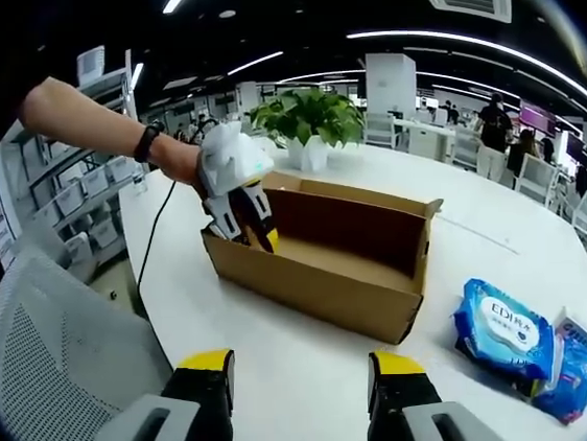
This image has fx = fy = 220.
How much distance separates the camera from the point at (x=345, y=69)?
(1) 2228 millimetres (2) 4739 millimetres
2
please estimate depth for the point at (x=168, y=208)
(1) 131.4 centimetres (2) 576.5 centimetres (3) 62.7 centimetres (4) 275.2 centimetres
3
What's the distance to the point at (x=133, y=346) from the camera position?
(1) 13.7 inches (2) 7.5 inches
2
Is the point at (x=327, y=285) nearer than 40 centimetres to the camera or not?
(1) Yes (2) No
1
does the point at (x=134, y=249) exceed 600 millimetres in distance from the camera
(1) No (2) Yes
1
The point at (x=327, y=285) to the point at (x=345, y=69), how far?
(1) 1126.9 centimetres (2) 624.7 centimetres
2
